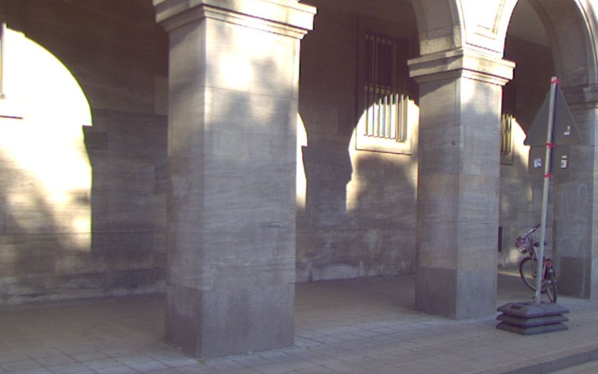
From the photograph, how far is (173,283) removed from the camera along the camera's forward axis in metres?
6.40

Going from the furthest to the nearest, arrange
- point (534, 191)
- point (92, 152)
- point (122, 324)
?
point (534, 191) → point (92, 152) → point (122, 324)

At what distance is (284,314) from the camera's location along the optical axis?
8.05 m

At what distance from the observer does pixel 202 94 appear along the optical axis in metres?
6.08

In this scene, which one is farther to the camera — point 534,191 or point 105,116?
point 534,191

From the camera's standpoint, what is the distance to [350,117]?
39.1 feet

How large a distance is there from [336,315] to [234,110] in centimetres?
312

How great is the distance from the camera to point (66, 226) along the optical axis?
864 centimetres

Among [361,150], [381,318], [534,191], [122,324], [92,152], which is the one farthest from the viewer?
[534,191]

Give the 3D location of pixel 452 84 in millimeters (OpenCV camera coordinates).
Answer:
(1998, -1272, 8549)

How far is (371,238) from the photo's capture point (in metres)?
12.2

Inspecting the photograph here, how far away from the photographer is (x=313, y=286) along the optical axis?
34.3 feet

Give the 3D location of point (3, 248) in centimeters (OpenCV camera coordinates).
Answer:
(-366, 73, 812)

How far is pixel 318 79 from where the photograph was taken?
11.5 metres

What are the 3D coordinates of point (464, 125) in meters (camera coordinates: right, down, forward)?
(2.13, -0.75, 8.44)

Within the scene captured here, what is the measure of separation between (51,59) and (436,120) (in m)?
5.07

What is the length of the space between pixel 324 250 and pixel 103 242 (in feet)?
13.3

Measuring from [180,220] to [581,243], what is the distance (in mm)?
7414

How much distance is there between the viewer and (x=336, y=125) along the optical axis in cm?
1168

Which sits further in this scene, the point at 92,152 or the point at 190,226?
the point at 92,152

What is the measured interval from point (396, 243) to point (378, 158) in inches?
64.1

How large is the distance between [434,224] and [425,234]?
21 cm

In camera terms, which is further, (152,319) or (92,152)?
(92,152)
